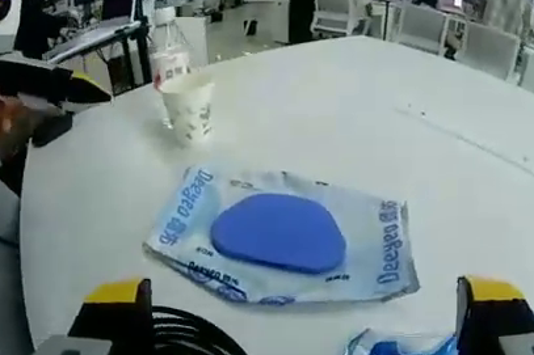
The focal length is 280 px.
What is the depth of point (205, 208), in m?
0.246
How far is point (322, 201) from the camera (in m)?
0.252
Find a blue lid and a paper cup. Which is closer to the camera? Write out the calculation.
Blue lid: pixel (291, 233), depth ≈ 22.0 cm
Paper cup: pixel (186, 93), depth ≈ 29.6 cm
Compare the depths: 22.0 < 29.6
Answer: blue lid
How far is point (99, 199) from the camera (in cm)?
25.3
